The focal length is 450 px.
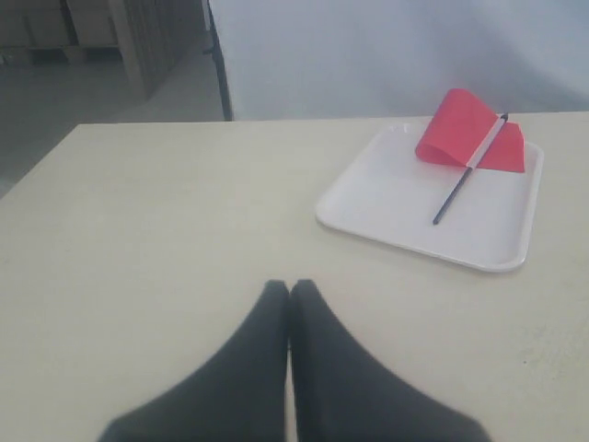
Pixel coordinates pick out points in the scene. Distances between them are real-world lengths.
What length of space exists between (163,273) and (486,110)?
0.423 metres

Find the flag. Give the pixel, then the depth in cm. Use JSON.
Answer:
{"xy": [465, 138], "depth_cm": 52.1}

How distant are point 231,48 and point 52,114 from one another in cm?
205.2

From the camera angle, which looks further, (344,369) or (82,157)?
(82,157)

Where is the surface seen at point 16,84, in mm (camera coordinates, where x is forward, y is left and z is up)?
(2859, 1728, 726)

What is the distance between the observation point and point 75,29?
293.8 centimetres

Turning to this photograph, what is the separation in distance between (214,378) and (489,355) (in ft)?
0.977

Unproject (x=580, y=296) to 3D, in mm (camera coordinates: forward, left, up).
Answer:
(355, -223, -75)

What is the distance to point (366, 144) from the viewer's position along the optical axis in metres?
0.595

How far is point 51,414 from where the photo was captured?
301 millimetres

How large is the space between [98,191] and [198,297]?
0.231 meters

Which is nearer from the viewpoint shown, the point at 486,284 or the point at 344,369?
the point at 344,369

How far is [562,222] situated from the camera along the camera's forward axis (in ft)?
1.414

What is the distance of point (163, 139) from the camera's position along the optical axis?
0.642 m

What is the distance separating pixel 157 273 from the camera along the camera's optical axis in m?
0.407

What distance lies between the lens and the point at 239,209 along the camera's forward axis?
0.485 meters

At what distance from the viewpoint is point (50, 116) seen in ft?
7.896

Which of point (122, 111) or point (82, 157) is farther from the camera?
point (122, 111)
